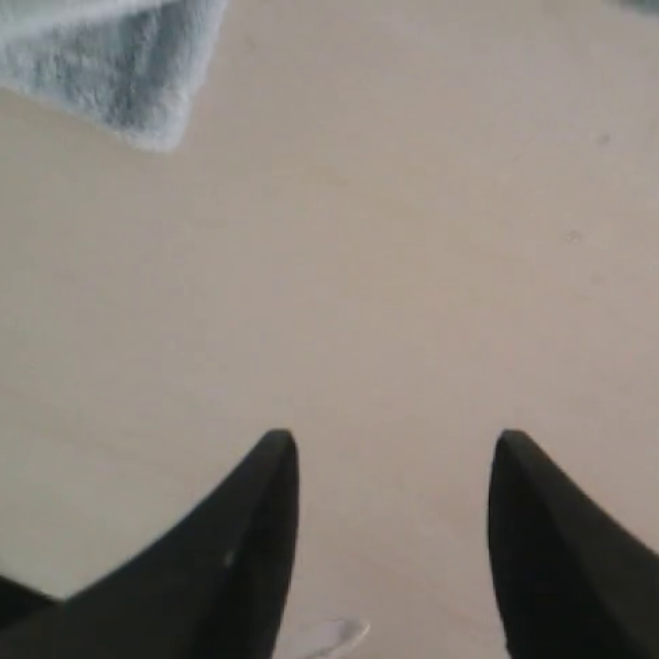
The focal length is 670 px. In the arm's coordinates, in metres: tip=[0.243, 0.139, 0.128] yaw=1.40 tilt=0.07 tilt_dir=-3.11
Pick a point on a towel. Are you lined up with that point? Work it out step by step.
Towel: at (121, 65)
Where the gripper would land: (400, 289)
Error right in the picture ≈ -0.091 m
Error up in the picture ≈ 0.073 m
Picture right, in the arm's axes = (cos(yaw), sin(yaw)) = (cos(1.40), sin(1.40)) = (0.170, 0.985)
Picture up, in the arm's axes = (-sin(yaw), cos(yaw)) = (-0.985, 0.170)
Move = error right × picture right + error up × picture up = -0.091 × (0.170, 0.985) + 0.073 × (-0.985, 0.170) = (-0.087, -0.077) m
Target = tip + move = (0.243, 0.139) + (-0.087, -0.077) = (0.156, 0.062) m
Distance to move = √((-0.087)² + (-0.077)²) = 0.116 m
Lined up (within 0.02 m)? 0.116 ≥ 0.02, so no
